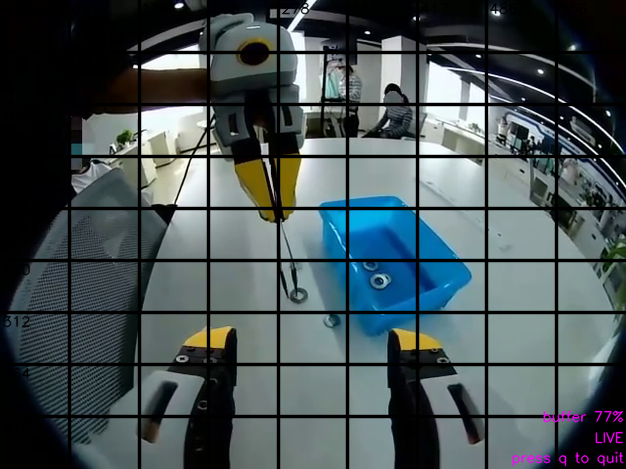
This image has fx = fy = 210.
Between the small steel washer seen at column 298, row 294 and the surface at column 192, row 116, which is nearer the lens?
The small steel washer seen at column 298, row 294.

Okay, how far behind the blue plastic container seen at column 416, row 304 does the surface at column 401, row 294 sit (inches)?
2.5 inches.

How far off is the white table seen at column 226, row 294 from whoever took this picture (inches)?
8.4 inches.

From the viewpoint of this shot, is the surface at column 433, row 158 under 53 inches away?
Yes.

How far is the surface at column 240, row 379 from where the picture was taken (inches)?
5.5 inches.

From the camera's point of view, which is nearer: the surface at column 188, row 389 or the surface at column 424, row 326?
The surface at column 188, row 389.

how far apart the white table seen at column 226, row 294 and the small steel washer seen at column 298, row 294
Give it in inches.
3.2 inches.

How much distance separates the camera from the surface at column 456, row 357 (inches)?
5.8 inches.

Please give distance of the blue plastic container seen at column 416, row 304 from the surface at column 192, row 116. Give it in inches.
184.5 inches.

